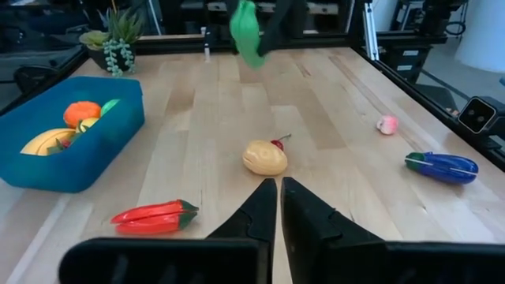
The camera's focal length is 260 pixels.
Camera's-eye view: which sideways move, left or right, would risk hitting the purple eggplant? right
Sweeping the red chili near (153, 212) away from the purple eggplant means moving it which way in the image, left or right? left
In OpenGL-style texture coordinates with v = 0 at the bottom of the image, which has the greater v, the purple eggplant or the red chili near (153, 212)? the purple eggplant
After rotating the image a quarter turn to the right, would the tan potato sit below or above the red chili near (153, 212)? below
